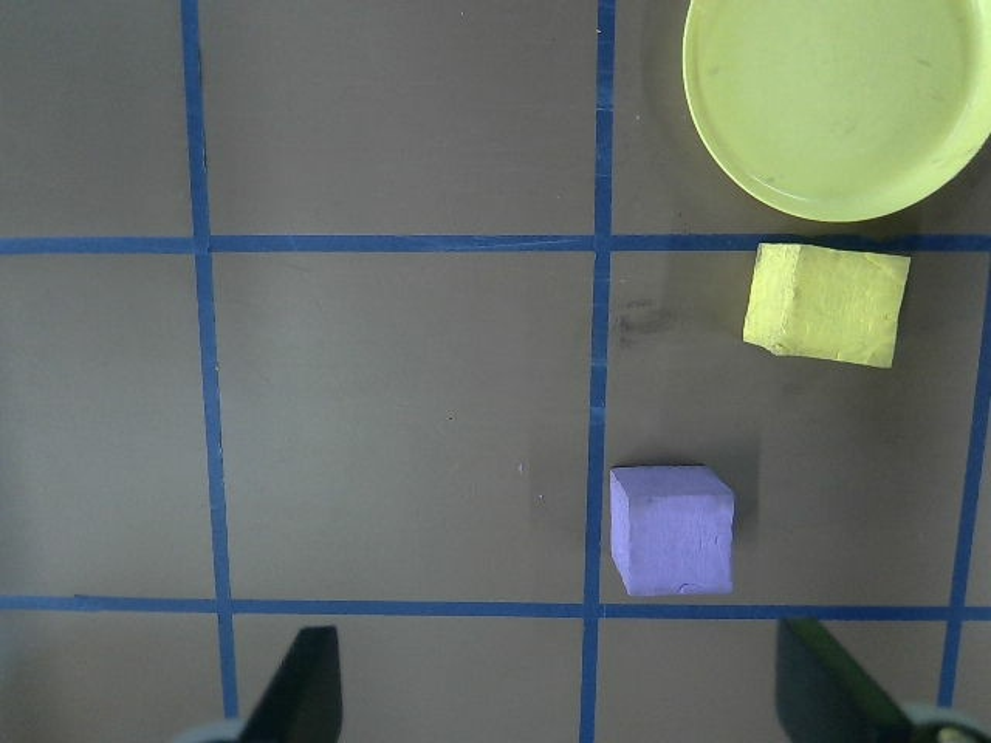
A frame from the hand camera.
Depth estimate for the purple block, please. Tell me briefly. 395 millimeters, roughly.
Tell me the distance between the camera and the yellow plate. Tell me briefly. About 411 millimeters.
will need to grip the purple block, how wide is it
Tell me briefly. 70 millimeters, roughly.
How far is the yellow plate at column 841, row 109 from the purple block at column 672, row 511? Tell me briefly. Straight line: 251 millimeters.
